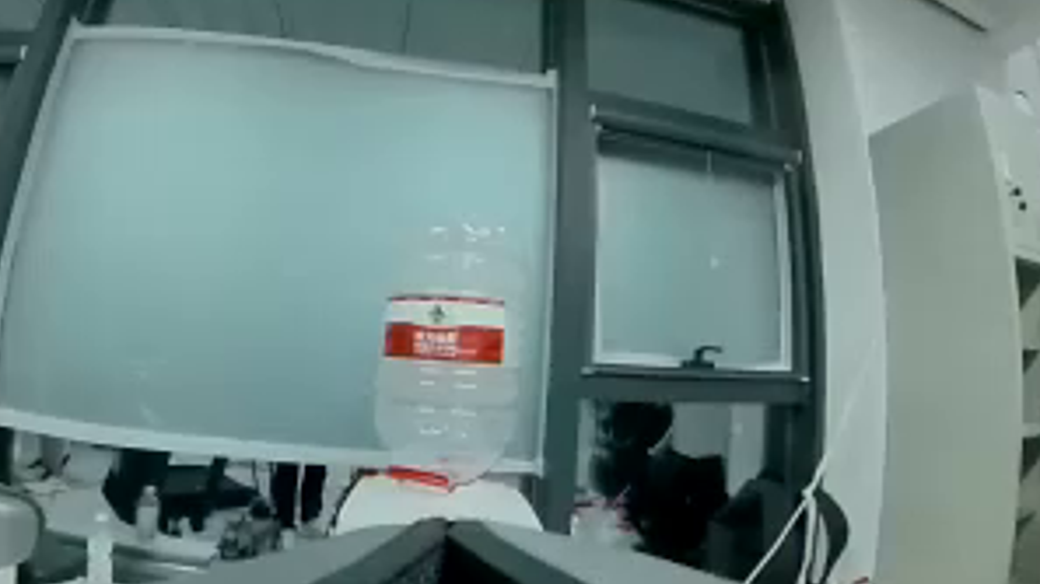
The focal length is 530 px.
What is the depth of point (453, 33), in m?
1.669
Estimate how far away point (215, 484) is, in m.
1.357
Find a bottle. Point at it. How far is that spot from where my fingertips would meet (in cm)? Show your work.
Where the fingertips would meet: pixel (412, 516), depth ≈ 10.7 cm
Bottle: pixel (442, 403), depth ≈ 77.5 cm
Ahead = object depth - fingertip depth = 77.5 - 10.7 = 66.8 cm
Right of the fingertips ≈ 0.4 cm
Down from the fingertips ≈ 15.2 cm
Straight-line distance = √(ahead² + right² + down²) = √(66.8² + 0.4² + 15.2²) = 68.5 cm
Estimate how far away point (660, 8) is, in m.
1.821
